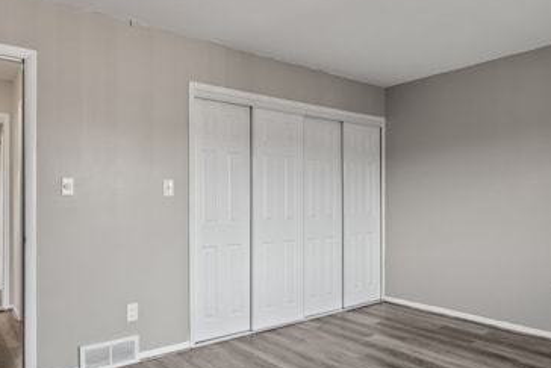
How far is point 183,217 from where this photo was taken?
11.4 ft

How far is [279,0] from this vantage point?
117 inches

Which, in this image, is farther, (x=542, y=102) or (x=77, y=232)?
(x=542, y=102)

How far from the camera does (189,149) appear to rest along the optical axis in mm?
3554

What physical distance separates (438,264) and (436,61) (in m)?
2.06

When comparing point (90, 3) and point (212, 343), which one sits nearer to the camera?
point (90, 3)

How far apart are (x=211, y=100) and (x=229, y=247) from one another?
1.28 m

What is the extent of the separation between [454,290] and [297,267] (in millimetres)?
1639

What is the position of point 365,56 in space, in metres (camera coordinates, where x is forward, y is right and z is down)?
(4.08, 0.85, -1.18)

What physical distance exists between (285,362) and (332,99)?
2.71m

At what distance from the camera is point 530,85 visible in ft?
12.8

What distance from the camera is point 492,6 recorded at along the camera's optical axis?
3.04m

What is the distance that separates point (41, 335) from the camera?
2809 mm

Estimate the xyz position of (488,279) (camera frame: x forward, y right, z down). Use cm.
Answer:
(409, 206, 93)

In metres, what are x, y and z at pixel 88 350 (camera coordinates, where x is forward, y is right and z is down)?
(2.97, -1.29, 1.16)

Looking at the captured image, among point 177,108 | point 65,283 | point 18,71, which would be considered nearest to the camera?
point 65,283

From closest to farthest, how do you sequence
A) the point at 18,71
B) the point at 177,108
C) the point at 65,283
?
the point at 65,283
the point at 177,108
the point at 18,71

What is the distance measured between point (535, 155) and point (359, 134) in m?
1.77

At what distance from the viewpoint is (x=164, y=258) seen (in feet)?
11.1

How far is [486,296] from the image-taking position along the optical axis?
13.4 ft

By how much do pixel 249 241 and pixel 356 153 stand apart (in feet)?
5.71

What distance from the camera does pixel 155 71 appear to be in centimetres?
341

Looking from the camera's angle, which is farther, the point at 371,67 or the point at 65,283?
the point at 371,67
